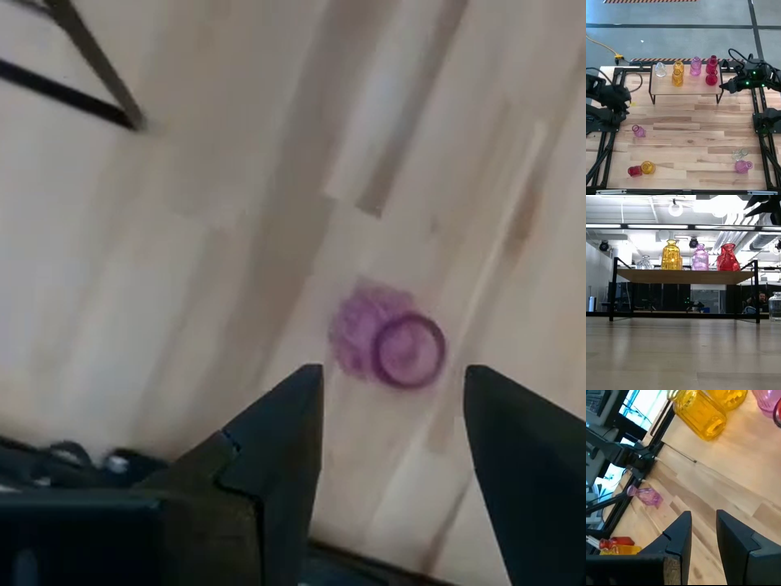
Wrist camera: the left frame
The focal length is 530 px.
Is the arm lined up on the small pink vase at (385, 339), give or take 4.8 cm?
no
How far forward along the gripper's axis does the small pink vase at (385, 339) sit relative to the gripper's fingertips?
approximately 23.5 cm
